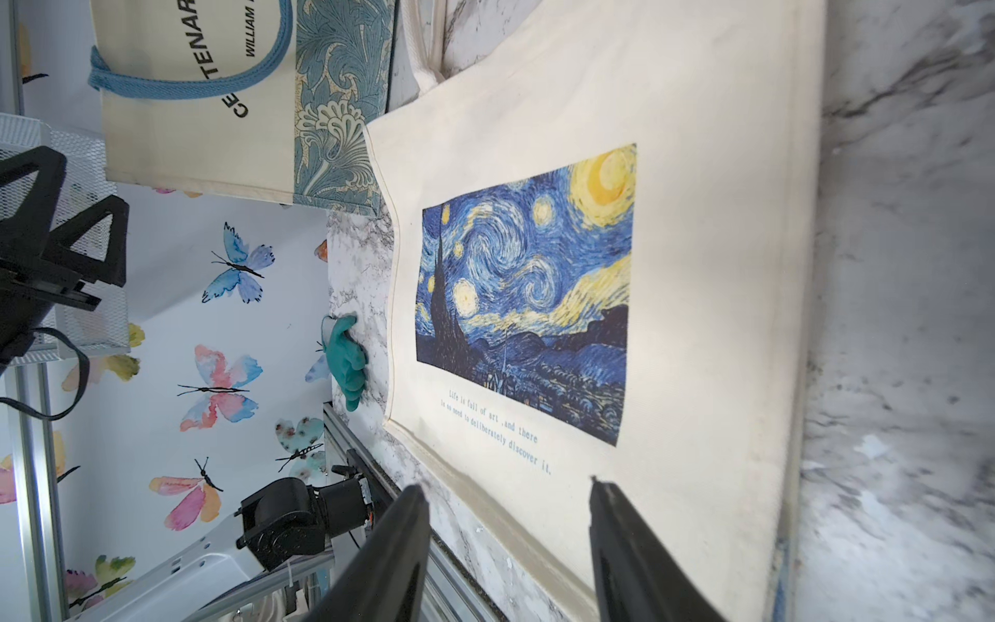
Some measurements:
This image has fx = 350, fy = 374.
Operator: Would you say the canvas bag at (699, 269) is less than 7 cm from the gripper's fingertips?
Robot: no
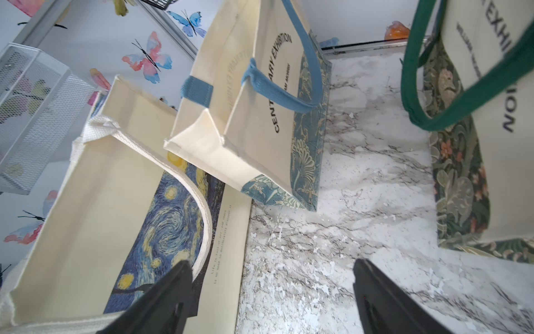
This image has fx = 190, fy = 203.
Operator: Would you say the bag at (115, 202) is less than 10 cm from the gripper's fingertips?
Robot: no
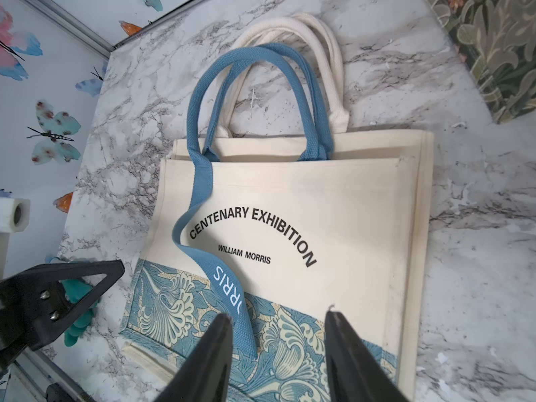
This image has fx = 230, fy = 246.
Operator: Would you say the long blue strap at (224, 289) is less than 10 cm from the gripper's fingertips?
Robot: no
